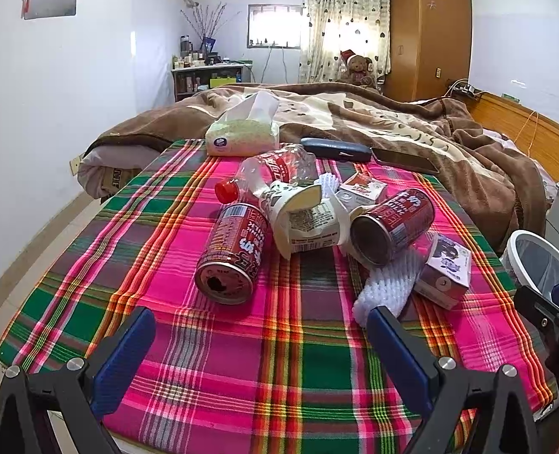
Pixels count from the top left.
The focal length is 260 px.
the surface at (316, 101) or the surface at (243, 85) farther away: The surface at (243, 85).
lens-to-surface at (234, 134) distance: 45.4cm.
viewer distance to the surface at (109, 232): 27.0cm.
farther one between the surface at (243, 391) and the surface at (217, 242): The surface at (217, 242).
